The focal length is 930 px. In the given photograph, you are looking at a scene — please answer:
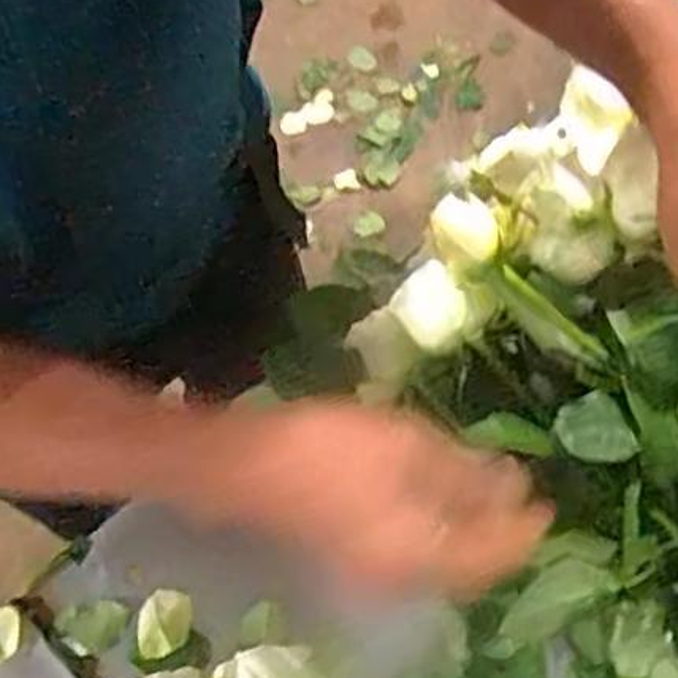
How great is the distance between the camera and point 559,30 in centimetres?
44.9

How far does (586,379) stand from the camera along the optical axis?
0.488 meters

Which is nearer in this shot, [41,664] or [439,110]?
[41,664]

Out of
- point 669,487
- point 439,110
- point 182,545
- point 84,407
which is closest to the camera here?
point 84,407

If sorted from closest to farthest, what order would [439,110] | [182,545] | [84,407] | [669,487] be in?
1. [84,407]
2. [669,487]
3. [182,545]
4. [439,110]

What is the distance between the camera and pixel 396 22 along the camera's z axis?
5.012 ft

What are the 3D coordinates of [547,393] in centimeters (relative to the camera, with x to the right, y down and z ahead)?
(11.4, 3.0, 50.7)

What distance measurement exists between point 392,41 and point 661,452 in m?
1.188

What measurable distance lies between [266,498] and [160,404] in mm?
69

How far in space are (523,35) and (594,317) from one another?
1.105 m

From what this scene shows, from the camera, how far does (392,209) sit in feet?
4.630

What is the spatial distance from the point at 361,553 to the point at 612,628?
20.7 centimetres

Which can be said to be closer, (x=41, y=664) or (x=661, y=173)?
(x=661, y=173)

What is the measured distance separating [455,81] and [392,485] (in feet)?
3.888

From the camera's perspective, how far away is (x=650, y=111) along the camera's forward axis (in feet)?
1.420

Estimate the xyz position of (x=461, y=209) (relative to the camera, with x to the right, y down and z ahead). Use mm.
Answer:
(68, -72, 519)

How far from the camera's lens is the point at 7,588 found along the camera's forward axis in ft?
4.037

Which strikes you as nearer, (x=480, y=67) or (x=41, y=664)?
(x=41, y=664)

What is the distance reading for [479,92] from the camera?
1.460m

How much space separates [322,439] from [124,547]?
19.3 centimetres

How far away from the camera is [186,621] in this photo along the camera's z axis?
0.518 m

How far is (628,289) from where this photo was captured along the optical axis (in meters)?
0.506

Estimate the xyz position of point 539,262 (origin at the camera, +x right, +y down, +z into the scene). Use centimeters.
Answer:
(11.3, -4.3, 52.3)
